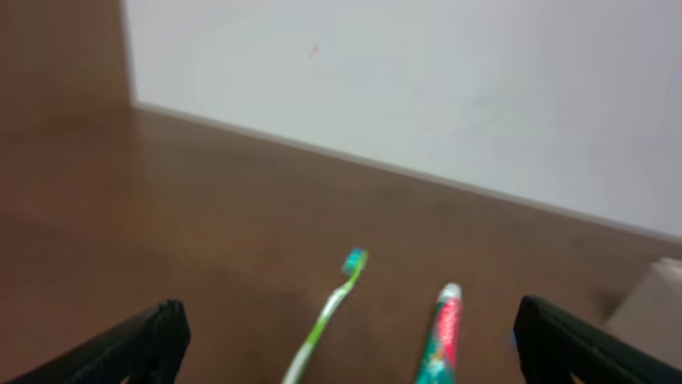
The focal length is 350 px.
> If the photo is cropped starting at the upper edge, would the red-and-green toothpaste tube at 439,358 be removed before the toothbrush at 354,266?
No
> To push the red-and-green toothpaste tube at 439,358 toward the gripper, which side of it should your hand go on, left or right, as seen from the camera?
Right
